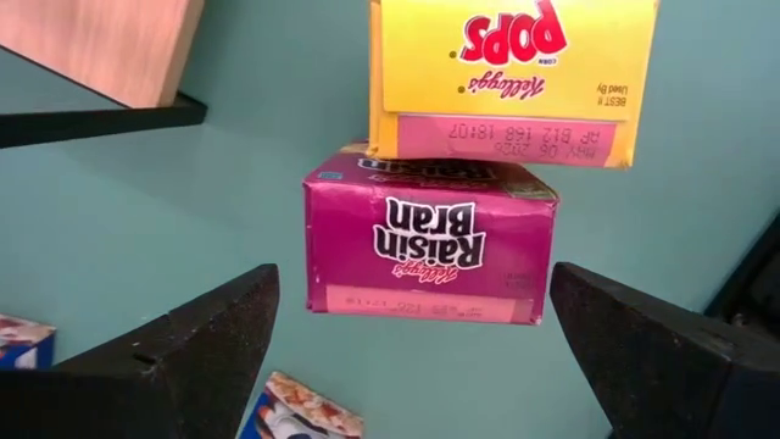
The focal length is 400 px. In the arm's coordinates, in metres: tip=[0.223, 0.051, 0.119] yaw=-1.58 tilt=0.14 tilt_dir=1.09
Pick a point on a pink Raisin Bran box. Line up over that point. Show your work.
Pink Raisin Bran box: pixel (429, 229)
Going straight down, the gripper lands at: (427, 287)
Offset right in the picture ≈ 0.000 m
Offset up in the picture ≈ 0.018 m
Picture right, in the arm's axes = (cos(yaw), sin(yaw)) = (cos(-1.58), sin(-1.58)) = (-0.009, -1.000)
Picture up, in the arm's axes = (-sin(yaw), cos(yaw)) = (1.000, -0.009)
Move = offset right × picture right + offset up × picture up = 0.000 × (-0.009, -1.000) + 0.018 × (1.000, -0.009) = (0.018, 0.000) m
Target = tip + move = (0.223, 0.051) + (0.018, 0.000) = (0.241, 0.051) m
Distance to move = √(0.018² + 0.000²) = 0.018 m
Lined up already (within 0.02 m)? 0.018 < 0.02, so yes
